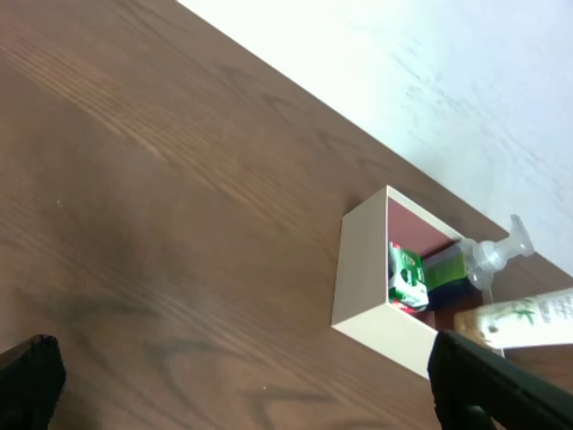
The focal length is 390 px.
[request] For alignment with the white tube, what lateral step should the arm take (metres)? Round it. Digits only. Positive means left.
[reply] -0.33
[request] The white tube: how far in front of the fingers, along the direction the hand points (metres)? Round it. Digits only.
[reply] 0.23
